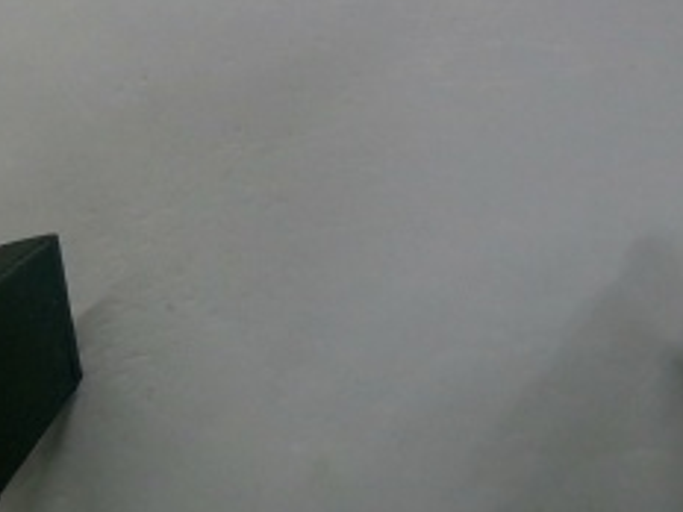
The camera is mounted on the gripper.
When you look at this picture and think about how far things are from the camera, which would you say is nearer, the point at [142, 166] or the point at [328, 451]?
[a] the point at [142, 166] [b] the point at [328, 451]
b
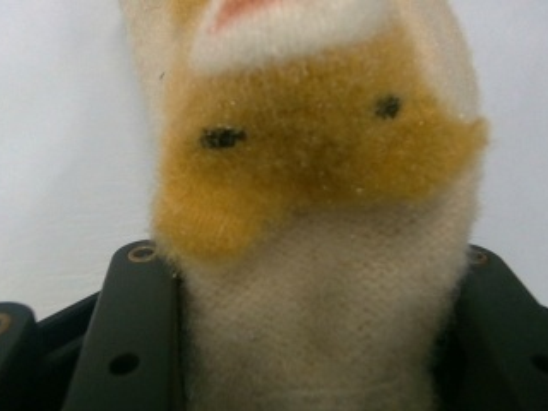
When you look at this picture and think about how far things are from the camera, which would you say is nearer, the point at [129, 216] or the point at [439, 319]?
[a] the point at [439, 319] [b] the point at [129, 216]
a
